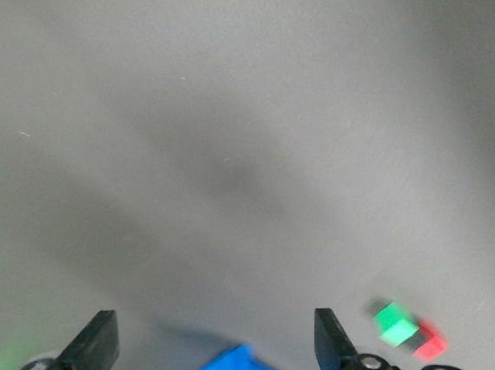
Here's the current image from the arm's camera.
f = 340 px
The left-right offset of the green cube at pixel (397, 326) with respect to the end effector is 236 mm right.
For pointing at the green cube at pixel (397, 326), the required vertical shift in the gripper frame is down.
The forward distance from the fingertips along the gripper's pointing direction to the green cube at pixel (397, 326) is 302 mm.
